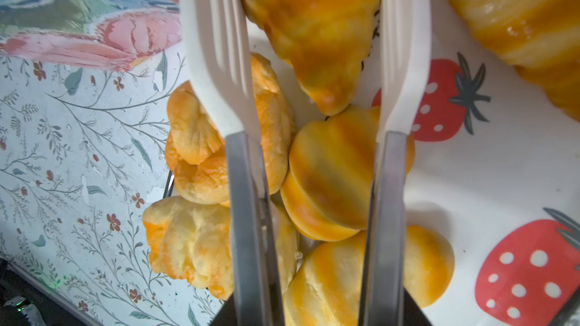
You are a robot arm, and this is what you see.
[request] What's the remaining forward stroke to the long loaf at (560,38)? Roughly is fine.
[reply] Roughly 4 centimetres
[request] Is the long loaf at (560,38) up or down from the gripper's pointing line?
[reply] Up
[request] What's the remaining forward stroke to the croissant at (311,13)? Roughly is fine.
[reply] Roughly 5 centimetres
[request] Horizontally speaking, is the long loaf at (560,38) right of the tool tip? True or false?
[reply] True
